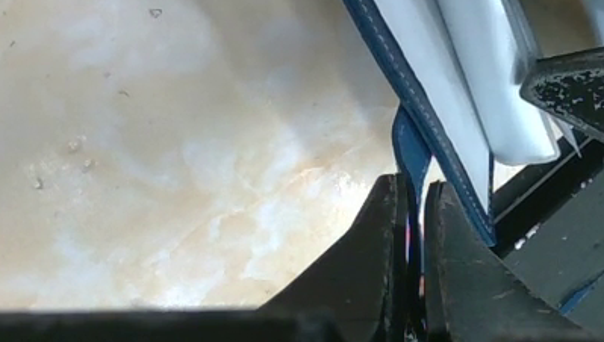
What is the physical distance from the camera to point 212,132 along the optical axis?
7.78 inches

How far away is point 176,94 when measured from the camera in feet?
0.62

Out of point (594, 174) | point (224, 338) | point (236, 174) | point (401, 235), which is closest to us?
point (224, 338)

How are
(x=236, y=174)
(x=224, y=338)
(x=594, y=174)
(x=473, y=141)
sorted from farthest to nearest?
(x=594, y=174) > (x=236, y=174) > (x=473, y=141) > (x=224, y=338)

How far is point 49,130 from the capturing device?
0.18 m

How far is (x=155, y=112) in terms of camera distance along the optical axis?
187mm

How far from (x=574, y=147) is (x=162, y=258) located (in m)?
0.19

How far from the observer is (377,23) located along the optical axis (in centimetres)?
14.3

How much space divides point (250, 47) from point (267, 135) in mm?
29

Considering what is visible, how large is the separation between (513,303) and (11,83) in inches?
5.32

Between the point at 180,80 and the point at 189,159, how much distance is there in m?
0.02

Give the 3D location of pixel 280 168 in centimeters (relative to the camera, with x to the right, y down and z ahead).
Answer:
(-0.6, -0.1, 21.4)

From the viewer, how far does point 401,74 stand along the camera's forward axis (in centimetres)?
14.8

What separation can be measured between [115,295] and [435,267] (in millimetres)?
134

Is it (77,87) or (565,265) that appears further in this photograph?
(565,265)

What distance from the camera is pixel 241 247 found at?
0.22 m

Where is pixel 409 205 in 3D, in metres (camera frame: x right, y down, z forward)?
(0.021, 0.006, 0.123)

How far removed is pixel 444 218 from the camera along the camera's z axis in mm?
111

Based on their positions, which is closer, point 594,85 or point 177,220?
point 594,85

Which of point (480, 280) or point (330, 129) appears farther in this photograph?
point (330, 129)

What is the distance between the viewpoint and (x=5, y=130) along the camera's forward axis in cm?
17.1

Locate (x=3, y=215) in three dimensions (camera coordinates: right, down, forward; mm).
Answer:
(-73, 11, 179)

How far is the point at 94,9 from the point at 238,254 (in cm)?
8.8
